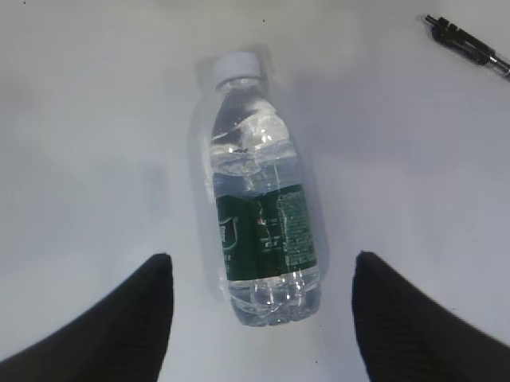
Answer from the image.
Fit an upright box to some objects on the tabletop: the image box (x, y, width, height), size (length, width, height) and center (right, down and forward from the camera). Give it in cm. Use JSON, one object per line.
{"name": "clear plastic water bottle", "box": [210, 52, 110, 274], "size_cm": [17.3, 5.6, 5.9], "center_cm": [0.2, -0.5, 26.7]}

